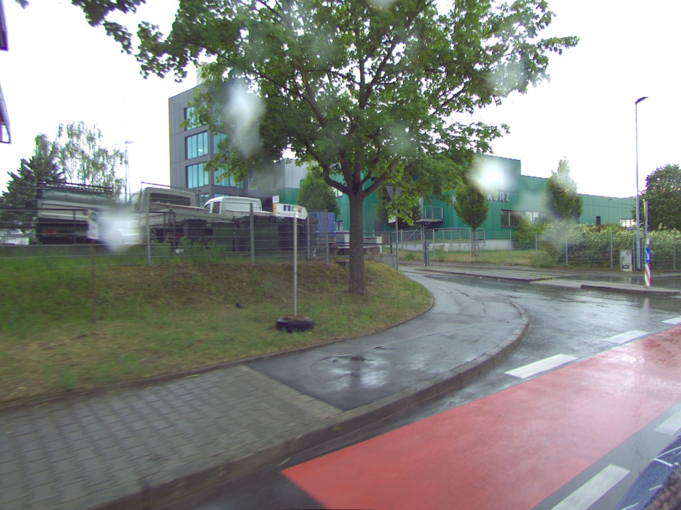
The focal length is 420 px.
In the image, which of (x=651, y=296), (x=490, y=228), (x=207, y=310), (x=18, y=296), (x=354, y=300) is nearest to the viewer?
(x=18, y=296)

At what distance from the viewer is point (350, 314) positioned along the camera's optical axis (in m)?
8.11

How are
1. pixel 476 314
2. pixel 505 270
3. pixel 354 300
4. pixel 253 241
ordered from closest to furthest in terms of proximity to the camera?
pixel 476 314
pixel 354 300
pixel 253 241
pixel 505 270

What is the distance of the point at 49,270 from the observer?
24.0 feet

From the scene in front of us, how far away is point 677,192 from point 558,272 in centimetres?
1605

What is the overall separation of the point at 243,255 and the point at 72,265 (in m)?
4.52

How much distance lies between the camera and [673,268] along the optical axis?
26471 millimetres

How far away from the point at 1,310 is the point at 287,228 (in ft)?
20.7

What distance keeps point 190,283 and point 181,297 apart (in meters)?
0.58

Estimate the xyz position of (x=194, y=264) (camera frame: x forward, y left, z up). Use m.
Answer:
(9.23, 3.22, -0.22)

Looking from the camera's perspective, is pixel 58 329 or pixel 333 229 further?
pixel 333 229

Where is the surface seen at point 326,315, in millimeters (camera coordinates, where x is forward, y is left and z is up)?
(7774, 258, -1080)

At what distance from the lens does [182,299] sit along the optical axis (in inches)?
311

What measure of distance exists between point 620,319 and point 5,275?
451 inches

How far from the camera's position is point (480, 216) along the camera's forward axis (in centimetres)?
3030

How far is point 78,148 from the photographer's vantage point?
41567 mm

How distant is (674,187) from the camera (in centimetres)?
3077

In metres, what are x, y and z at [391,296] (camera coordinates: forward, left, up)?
(10.26, -1.23, -0.96)

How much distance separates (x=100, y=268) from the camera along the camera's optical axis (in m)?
8.05

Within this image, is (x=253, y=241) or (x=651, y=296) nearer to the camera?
(x=253, y=241)

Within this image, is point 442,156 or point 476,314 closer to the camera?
point 442,156

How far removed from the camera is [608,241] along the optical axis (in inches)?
1056

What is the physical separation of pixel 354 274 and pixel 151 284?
4.58 meters
